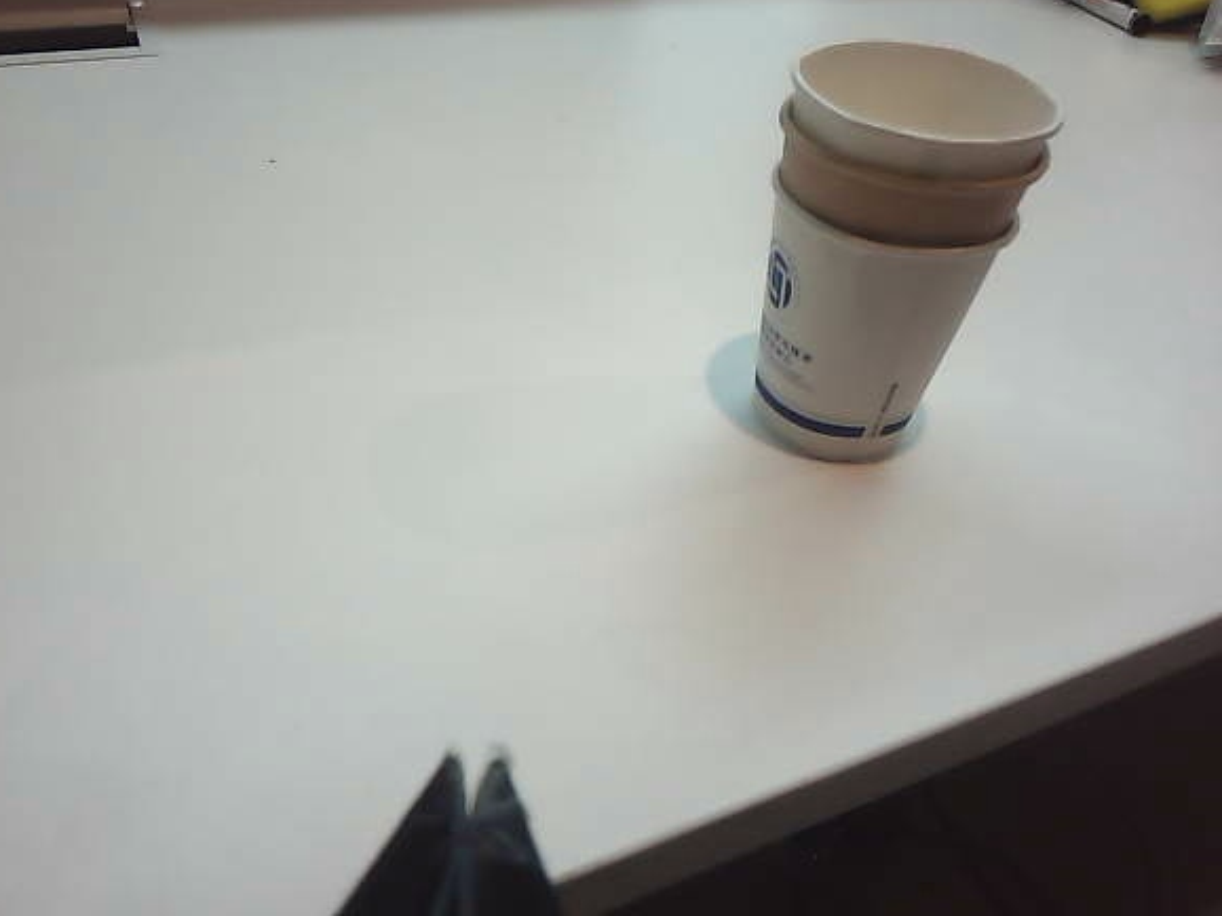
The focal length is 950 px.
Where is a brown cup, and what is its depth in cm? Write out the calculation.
Location: (876, 203)
Edge pixels: (780, 162), (1018, 203)
Apparent size = √((1018 − 780)² + (203 − 162)²) = 242 px
Real size ≈ 6.5 cm
Distance from the camera = focal length × real size ÷ apparent size = 950 × 6.5 ÷ 242 = 25.5 cm
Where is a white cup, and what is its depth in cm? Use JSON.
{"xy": [864, 315], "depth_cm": 27.8}
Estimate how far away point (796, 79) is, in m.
0.266
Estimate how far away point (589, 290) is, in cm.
40.1
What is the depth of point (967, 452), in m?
0.332
